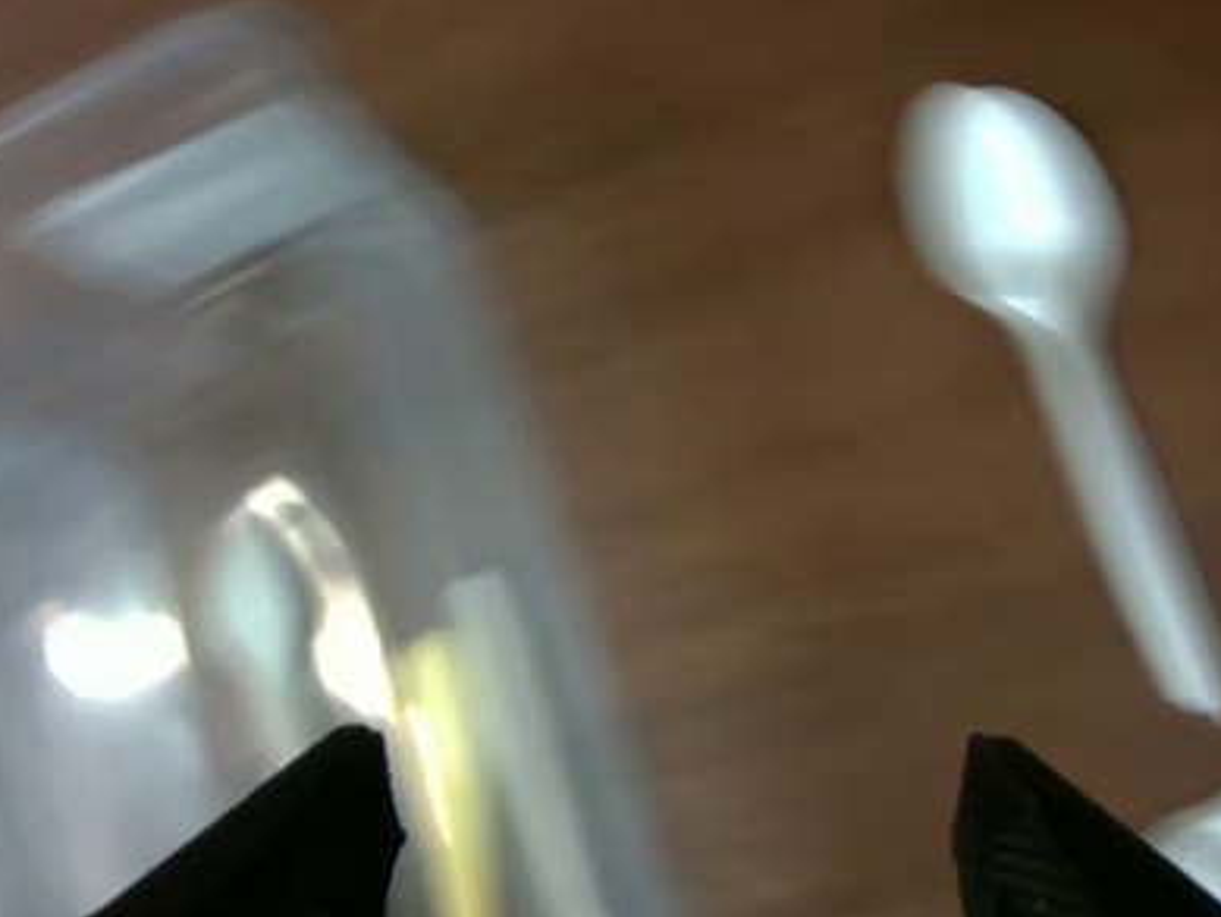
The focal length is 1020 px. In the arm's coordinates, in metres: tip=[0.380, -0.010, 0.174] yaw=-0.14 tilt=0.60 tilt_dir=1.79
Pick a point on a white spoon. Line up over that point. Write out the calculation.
White spoon: at (1012, 208)
Spot straight below the gripper: (837, 618)
Offset right in the image ≈ 0.048 m
Offset up in the image ≈ 0.108 m
Image right, in the arm's axes = (cos(yaw), sin(yaw)) = (cos(-0.14), sin(-0.14)) = (0.990, -0.140)
Image up, in the arm's axes = (-sin(yaw), cos(yaw)) = (0.140, 0.990)
Move = offset right × image right + offset up × image up = 0.048 × (0.990, -0.140) + 0.108 × (0.140, 0.990) = (0.063, 0.100) m
New position = tip + move = (0.380, -0.010) + (0.063, 0.100) = (0.443, 0.090) m
Distance to move = √(0.063² + 0.100²) = 0.118 m
Already lined up (within 0.02 m)? 0.118 ≥ 0.02, so no
